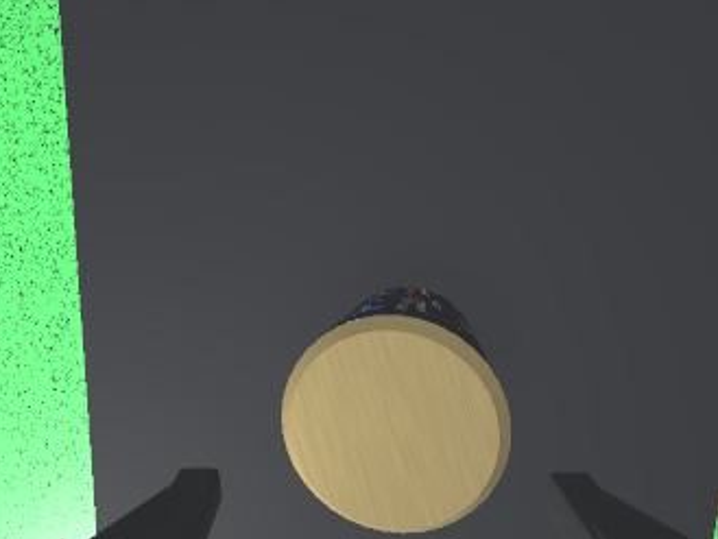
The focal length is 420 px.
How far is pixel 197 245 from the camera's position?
25.4 cm

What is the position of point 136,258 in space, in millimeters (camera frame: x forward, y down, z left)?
(261, -5, 143)

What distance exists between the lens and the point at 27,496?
28.9 cm

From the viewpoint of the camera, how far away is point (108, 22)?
10.10 inches

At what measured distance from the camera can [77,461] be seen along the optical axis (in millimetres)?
280

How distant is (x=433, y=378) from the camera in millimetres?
124

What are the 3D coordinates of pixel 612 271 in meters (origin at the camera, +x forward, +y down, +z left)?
(0.218, 0.003, -0.126)

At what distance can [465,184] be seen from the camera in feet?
0.747

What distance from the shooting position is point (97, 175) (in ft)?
0.862

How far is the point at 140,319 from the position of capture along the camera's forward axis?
0.262 meters

